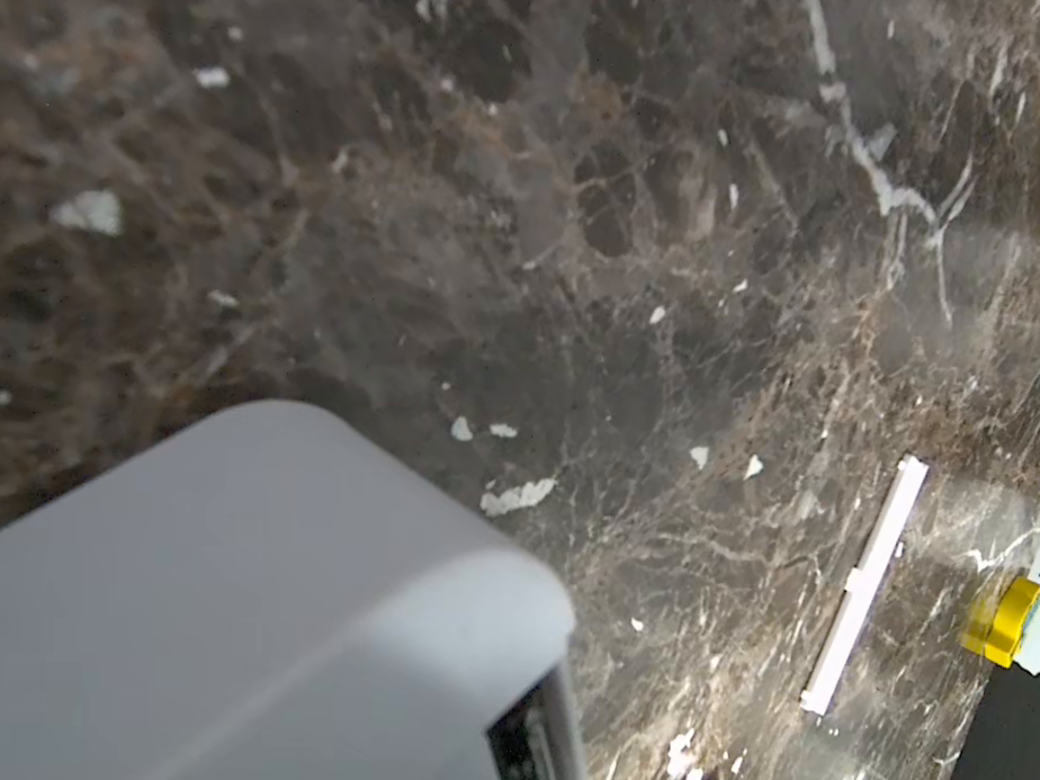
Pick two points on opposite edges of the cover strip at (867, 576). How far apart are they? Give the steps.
True size ≈ 9.8 cm
Edge pixels: (807, 711), (919, 461)
Size in pixels = √((919 − 807)² + (711 − 461)²) = 274 px
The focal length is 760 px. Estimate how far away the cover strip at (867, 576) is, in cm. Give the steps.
Distance from the camera = focal length × true size ÷ size in pixels = 760 × 9.8 ÷ 274 = 27.2 cm
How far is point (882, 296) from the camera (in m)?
0.222
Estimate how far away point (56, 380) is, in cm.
8.0
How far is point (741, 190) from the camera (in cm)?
15.6
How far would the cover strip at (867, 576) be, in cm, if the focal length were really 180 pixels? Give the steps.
Distance from the camera = focal length × true size ÷ size in pixels = 180 × 9.8 ÷ 274 = 6.4 cm
